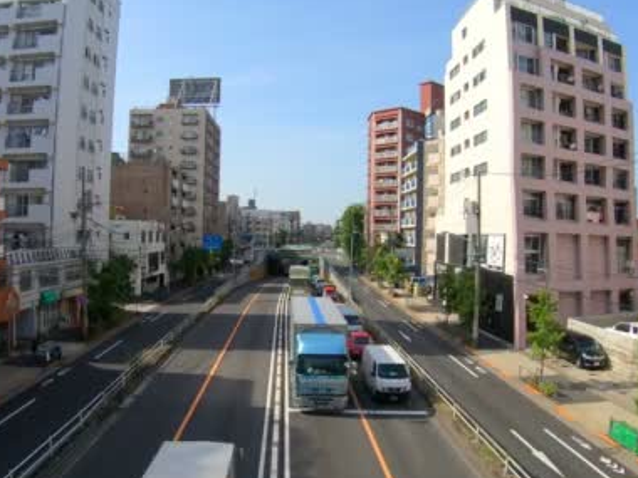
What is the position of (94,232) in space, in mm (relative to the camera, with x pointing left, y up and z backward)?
(23753, 700, -55003)

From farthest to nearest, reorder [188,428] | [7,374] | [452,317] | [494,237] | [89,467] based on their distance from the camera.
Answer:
[452,317], [494,237], [7,374], [188,428], [89,467]

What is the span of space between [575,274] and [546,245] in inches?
158

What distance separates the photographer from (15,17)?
155ft

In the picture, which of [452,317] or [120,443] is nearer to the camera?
[120,443]

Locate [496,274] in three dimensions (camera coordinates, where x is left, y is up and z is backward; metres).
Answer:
(-15.07, -2.99, -47.35)

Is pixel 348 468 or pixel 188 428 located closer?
pixel 348 468

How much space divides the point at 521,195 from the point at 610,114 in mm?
13716

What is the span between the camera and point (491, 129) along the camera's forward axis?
4801cm

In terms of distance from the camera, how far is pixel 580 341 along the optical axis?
123 ft

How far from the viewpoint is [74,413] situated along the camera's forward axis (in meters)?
23.1

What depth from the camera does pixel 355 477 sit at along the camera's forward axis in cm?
1734

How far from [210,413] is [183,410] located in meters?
1.29

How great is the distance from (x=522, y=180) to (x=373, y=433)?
96.6 ft

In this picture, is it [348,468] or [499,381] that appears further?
[499,381]

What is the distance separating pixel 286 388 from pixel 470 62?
129ft

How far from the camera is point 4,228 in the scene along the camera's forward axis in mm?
45445

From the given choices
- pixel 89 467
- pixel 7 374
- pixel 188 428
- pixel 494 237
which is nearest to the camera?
pixel 89 467

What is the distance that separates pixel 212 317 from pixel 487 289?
2580cm

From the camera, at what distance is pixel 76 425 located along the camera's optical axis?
1973 cm

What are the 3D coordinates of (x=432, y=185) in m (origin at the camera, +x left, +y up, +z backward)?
(-16.18, 7.78, -78.54)

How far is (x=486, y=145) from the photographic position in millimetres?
49290

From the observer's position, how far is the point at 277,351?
37.0 metres
